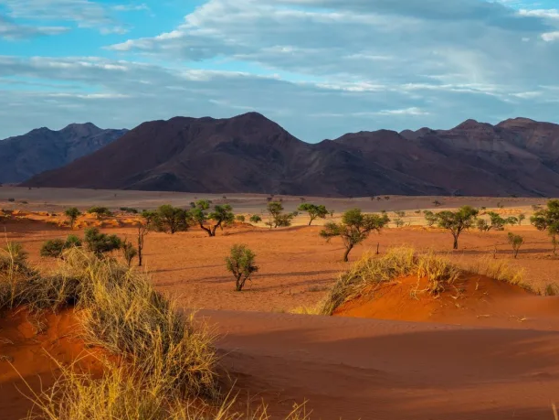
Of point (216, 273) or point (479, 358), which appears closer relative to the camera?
point (479, 358)

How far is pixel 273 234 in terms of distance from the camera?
47.6 m

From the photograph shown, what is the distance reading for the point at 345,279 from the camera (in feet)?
61.6

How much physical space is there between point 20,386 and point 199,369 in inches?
80.1

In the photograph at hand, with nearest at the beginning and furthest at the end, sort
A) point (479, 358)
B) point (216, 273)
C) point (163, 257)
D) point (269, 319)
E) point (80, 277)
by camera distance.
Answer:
point (80, 277)
point (479, 358)
point (269, 319)
point (216, 273)
point (163, 257)

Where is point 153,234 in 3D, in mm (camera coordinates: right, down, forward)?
(-8834, 1738, 48699)

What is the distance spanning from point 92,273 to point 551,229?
94.5 ft

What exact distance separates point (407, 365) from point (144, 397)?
21.1 ft

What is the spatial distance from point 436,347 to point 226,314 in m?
5.08

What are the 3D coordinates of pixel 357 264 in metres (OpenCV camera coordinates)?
(2.10, 1.47, 18.48)

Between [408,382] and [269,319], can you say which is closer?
[408,382]

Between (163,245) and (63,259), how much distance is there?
3180 centimetres

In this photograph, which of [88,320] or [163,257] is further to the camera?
[163,257]

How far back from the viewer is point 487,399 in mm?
8952

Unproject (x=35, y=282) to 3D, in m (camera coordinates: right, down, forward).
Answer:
(-3.36, 0.99, 9.55)

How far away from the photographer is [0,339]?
28.6 ft

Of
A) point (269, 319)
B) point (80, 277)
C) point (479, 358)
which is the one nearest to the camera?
point (80, 277)

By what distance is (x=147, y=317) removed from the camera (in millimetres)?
8450

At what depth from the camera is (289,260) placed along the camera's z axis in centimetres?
3609

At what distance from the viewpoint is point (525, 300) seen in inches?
700

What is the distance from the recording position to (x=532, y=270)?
97.6 feet

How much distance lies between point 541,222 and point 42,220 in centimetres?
3767

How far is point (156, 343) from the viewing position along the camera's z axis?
798cm
